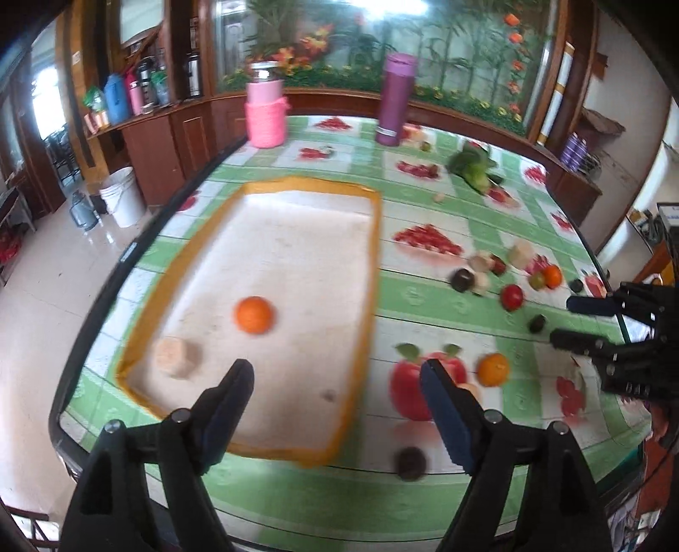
From where the picture was taken, point (221, 173) is about 0.39 m away.
Comparing how far point (415, 314) and point (438, 209) are from the camera, the nearer is point (415, 314).
In the real scene, point (457, 353) and point (221, 173) are separated by 0.45 m, point to point.
Point (520, 154) is at a depth of 1.02 m.
Looking at point (457, 353) and point (499, 205), the one further back is point (499, 205).
Relative to the camera, point (453, 196) sits at a depth of 0.40 m.
